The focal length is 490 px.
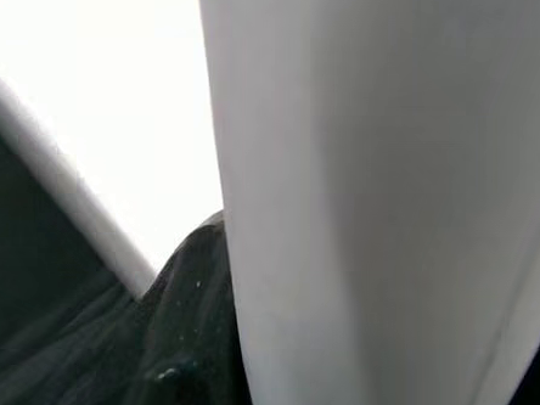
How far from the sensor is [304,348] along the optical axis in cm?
5.7

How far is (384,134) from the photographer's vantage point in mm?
49

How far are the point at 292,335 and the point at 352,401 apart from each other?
0.033 ft

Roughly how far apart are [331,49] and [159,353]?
0.039 meters

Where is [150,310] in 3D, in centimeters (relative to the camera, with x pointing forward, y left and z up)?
(6.5, 1.5, -1.4)

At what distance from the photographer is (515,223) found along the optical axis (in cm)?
5.2

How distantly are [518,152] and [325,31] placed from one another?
0.076 feet

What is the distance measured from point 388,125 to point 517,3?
0.63 inches

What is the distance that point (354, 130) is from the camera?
1.89 inches

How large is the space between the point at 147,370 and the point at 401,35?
1.76 inches

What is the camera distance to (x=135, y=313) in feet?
0.219

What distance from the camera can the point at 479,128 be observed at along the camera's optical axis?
4.6cm

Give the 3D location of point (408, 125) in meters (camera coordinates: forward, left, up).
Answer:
(0.048, -0.014, 0.008)

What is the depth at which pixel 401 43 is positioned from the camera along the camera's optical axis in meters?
0.043

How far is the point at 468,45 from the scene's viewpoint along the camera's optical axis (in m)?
0.042

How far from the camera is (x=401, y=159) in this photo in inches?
2.00

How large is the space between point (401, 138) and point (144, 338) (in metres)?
0.038

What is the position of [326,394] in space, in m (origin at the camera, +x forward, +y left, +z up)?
(0.058, -0.007, -0.022)
